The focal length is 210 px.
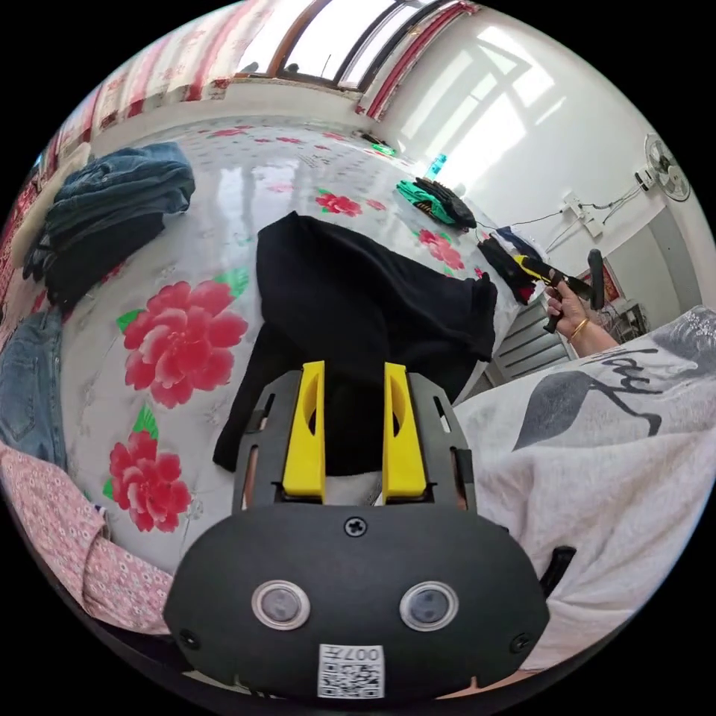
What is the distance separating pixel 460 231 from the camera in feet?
2.71

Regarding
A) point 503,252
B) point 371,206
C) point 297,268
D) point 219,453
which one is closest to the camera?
point 219,453

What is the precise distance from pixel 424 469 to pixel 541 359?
5.668 ft

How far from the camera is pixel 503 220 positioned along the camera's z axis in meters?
1.05

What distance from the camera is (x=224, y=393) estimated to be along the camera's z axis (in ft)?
0.76

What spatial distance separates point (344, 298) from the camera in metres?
0.34

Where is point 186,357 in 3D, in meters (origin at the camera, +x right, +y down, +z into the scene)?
(-0.233, -0.008, 0.225)

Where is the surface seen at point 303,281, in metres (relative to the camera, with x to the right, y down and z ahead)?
(-0.094, -0.137, 0.325)

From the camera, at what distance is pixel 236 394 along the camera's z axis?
9.40 inches

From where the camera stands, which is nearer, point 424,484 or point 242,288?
point 424,484

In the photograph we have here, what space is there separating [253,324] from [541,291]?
147.6 cm

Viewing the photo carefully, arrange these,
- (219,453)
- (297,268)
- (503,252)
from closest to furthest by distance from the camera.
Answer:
1. (219,453)
2. (297,268)
3. (503,252)

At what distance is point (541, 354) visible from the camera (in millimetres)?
1179

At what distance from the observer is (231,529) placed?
0.04 m

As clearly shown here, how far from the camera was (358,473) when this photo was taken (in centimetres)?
25.7

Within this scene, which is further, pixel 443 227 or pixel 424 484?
pixel 443 227

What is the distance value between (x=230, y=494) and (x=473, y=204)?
1899 millimetres

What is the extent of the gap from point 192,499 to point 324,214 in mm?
629

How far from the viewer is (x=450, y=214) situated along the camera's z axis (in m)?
0.70

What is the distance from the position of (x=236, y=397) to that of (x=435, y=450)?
24.6 centimetres

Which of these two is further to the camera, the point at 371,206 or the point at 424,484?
the point at 371,206

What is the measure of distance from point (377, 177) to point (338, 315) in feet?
2.96

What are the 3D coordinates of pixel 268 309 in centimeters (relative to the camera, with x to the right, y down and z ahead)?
(-13.5, -8.0, 28.5)
